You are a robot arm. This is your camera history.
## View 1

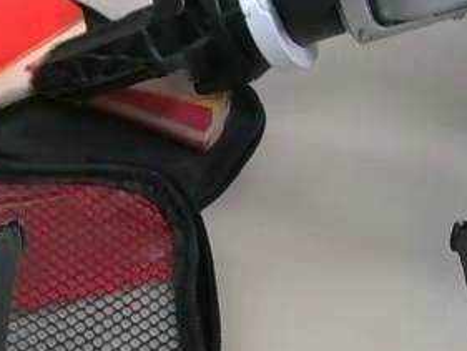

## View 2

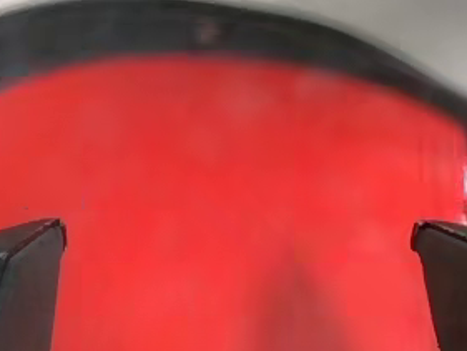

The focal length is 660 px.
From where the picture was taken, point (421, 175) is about 7.0 inches away.
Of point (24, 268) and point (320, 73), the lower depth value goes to point (24, 268).
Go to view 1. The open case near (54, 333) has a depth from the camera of 8.1 inches.
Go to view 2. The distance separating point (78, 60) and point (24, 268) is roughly 5.1 inches.
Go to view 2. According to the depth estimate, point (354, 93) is 7.7 inches from the camera.
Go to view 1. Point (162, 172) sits 10.6 inches from the camera.
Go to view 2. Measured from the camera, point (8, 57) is 7.5 inches away.
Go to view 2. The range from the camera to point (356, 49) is 8.2 inches.
